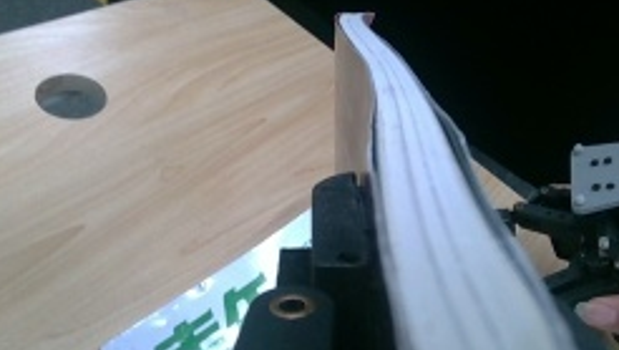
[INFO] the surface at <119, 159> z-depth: 38.8 centimeters
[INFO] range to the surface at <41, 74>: 42.0 centimeters
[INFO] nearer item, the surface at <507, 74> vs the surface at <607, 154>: the surface at <607, 154>
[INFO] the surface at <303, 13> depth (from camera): 149.6 centimeters
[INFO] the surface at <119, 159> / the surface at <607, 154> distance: 31.4 centimeters
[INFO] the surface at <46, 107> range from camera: 40.0 centimeters
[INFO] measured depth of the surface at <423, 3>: 119.2 centimeters
